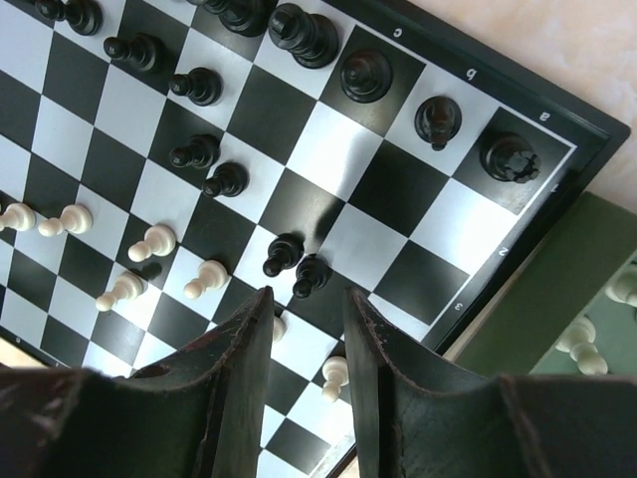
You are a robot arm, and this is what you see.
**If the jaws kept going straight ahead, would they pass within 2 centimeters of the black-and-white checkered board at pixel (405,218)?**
Nope

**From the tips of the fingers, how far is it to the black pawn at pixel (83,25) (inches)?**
6.0

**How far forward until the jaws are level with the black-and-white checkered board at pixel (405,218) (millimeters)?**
36

